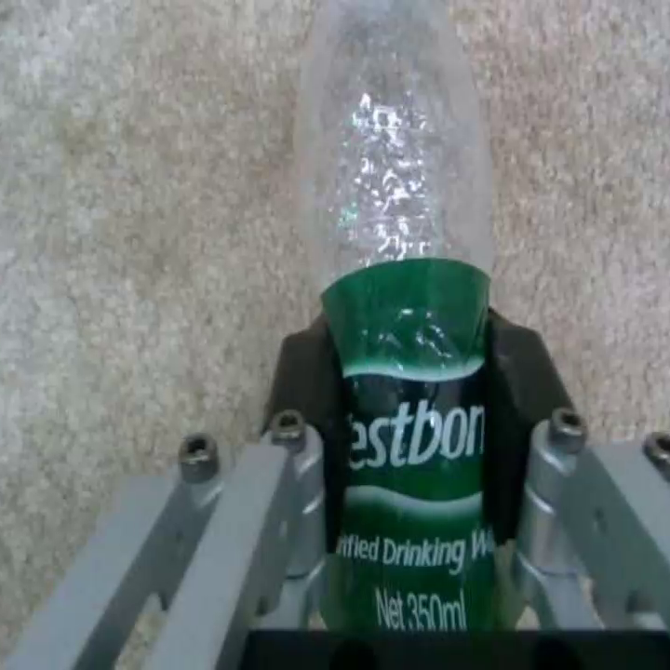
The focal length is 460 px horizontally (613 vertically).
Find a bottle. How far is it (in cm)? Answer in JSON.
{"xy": [394, 161], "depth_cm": 10.8}
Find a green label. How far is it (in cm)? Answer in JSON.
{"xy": [412, 566], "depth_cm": 9.7}
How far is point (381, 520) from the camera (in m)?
0.10
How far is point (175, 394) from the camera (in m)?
0.14
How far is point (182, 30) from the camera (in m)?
0.15
